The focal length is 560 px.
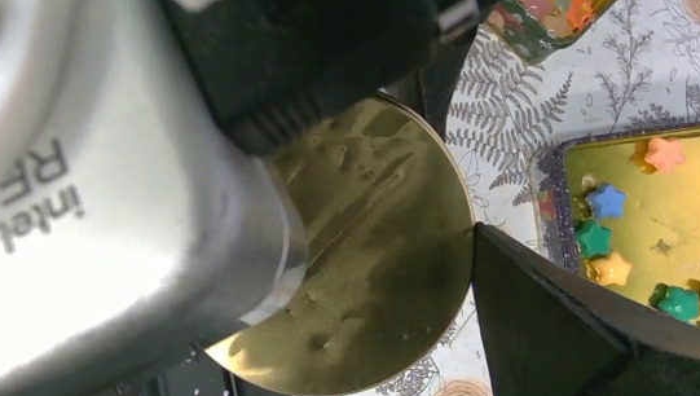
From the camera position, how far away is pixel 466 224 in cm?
14.5

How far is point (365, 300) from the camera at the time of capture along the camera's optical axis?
0.479 ft

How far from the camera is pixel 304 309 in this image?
0.145 meters

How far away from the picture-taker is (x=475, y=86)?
38.1 cm

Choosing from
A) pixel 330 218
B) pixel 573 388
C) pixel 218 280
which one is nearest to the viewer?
pixel 218 280

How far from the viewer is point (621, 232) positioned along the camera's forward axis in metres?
0.379

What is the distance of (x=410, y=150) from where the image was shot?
0.142m

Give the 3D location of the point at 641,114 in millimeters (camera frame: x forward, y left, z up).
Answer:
(385, -196, 57)

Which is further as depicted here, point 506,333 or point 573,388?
point 506,333

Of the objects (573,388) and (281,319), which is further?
(281,319)

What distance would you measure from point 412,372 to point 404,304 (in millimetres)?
251

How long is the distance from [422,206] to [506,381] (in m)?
0.045

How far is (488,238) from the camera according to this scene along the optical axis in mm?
134

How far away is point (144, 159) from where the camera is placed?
36 millimetres

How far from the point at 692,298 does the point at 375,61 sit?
40.1 centimetres

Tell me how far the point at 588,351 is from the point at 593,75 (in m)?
0.342

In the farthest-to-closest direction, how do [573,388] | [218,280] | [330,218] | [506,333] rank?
[330,218] → [506,333] → [573,388] → [218,280]

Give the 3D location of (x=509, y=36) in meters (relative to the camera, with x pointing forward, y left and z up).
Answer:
(0.371, -0.105, 0.107)

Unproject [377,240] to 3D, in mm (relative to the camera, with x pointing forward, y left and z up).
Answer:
(144, -7, -11)

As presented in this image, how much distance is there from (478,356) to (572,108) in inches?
7.02

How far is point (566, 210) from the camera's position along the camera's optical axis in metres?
0.330
